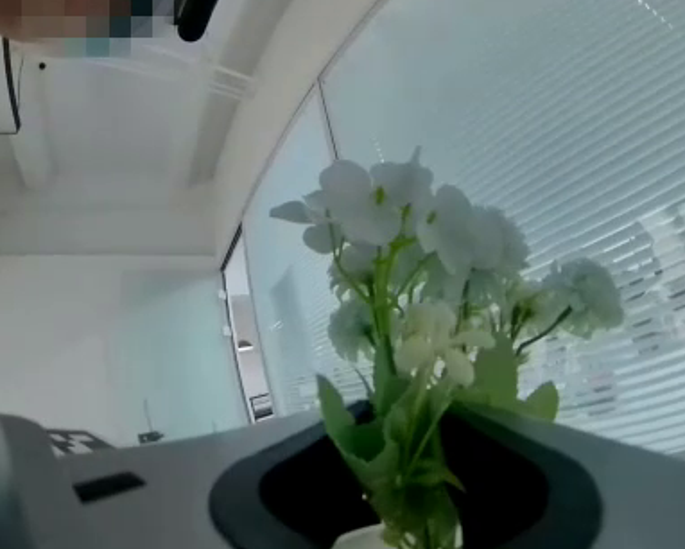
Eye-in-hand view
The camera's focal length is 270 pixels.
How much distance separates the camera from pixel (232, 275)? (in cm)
252.9 centimeters.
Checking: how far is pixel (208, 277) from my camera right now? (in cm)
269.4 centimeters.
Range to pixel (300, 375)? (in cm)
129.5 centimeters.
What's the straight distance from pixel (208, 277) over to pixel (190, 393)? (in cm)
107.4 centimeters.
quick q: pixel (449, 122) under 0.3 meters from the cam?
No.
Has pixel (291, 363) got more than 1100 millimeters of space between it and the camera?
Yes.
